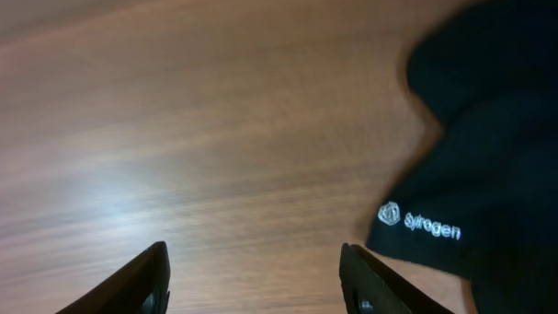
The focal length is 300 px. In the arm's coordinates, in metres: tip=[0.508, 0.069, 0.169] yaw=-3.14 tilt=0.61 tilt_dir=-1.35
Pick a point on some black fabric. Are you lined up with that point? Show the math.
Black fabric: pixel (481, 186)
Where the gripper would land if lowered vertically: (290, 219)
Gap right in the image ≈ 0.154 m
Gap up in the image ≈ 0.029 m
Image right, in the arm's axes = (cos(yaw), sin(yaw)) = (cos(-3.14), sin(-3.14)) = (-1.000, -0.002)
Image up, in the arm's axes = (-sin(yaw), cos(yaw)) = (0.002, -1.000)
Move = gap right * image right + gap up * image up = 0.154 * (-1.000, -0.002) + 0.029 * (0.002, -1.000) = (-0.154, -0.029) m
New position = tip + move = (0.508, 0.069) + (-0.154, -0.029) = (0.354, 0.040) m
Distance to move = sqrt((-0.154)^2 + (-0.029)^2) = 0.157 m
Lined up (within 0.02 m)? 0.157 >= 0.02, so no
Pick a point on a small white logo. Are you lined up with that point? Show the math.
Small white logo: pixel (389, 213)
Where the gripper would land if lowered vertically: (290, 219)
Gap right in the image ≈ 0.079 m
Gap up in the image ≈ 0.007 m
Image right, in the arm's axes = (cos(yaw), sin(yaw)) = (cos(-3.14), sin(-3.14)) = (-1.000, -0.002)
Image up, in the arm's axes = (-sin(yaw), cos(yaw)) = (0.002, -1.000)
Move = gap right * image right + gap up * image up = 0.079 * (-1.000, -0.002) + 0.007 * (0.002, -1.000) = (-0.079, -0.007) m
New position = tip + move = (0.508, 0.069) + (-0.079, -0.007) = (0.429, 0.062) m
Distance to move = sqrt((-0.079)^2 + (-0.007)^2) = 0.079 m
Lined up (within 0.02 m)? 0.079 >= 0.02, so no
